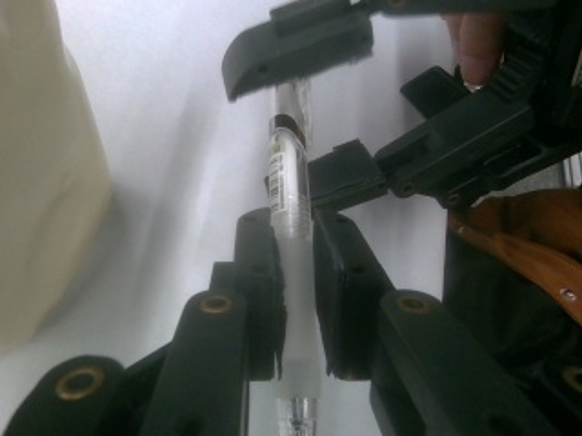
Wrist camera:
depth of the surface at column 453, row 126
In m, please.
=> approximately 0.141 m
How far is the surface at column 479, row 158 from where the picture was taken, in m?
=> approximately 0.145 m
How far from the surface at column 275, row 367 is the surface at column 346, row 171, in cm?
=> approximately 7.8 cm
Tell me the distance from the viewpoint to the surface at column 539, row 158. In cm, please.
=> approximately 14.4 cm
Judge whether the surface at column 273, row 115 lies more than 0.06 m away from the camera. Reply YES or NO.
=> YES
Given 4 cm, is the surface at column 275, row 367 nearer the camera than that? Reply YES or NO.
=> NO
